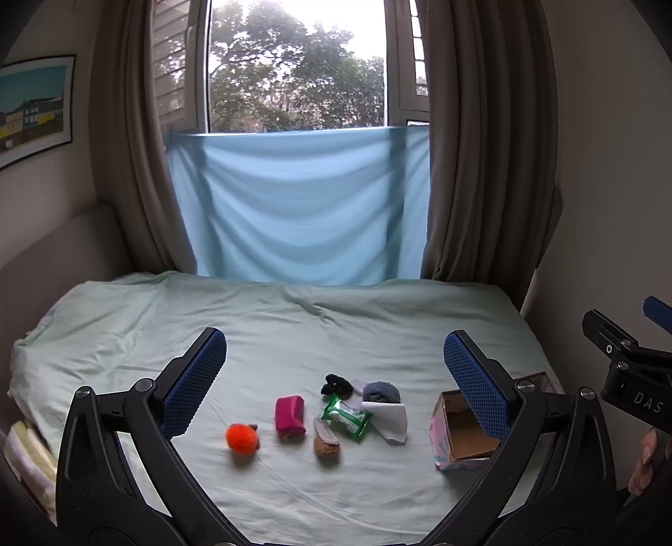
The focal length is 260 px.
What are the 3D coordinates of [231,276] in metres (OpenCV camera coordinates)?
(-0.552, 0.068, 1.279)

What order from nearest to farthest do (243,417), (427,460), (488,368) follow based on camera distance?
(488,368) → (427,460) → (243,417)

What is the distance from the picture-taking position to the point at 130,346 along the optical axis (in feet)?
2.166

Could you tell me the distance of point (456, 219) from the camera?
2.783 feet

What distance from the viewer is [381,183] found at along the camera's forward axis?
1046 millimetres

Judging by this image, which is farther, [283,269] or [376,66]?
[283,269]

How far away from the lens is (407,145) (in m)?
0.973

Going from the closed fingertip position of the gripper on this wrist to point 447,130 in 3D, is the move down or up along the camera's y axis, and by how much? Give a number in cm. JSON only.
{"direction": "up", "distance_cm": 49.0}

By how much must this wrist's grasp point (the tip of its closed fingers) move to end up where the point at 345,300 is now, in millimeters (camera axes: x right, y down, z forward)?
(30, 92, 750)

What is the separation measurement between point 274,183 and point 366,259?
544 mm

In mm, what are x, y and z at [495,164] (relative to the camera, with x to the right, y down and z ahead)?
(600, -376, 784)

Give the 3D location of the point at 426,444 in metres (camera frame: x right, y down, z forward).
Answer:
(0.202, 0.405, 0.446)

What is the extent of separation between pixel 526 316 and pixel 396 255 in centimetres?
68.5

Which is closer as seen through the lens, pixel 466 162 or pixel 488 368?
pixel 488 368

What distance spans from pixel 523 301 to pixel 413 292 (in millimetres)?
568

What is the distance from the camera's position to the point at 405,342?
733mm

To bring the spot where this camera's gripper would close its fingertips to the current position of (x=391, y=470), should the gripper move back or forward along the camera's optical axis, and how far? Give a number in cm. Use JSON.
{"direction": "forward", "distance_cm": 26.8}

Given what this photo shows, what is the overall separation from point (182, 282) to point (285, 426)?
83.2cm

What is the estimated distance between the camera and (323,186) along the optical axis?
1061 mm

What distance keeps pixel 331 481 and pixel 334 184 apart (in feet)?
3.377

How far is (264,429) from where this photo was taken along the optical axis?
49.3cm

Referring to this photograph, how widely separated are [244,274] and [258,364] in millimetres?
685

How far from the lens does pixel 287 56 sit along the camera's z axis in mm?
882

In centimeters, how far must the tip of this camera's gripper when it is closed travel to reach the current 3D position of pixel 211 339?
6.3

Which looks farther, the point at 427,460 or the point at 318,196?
the point at 318,196

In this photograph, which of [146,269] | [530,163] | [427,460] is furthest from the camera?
[146,269]

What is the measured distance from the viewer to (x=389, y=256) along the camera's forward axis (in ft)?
3.890
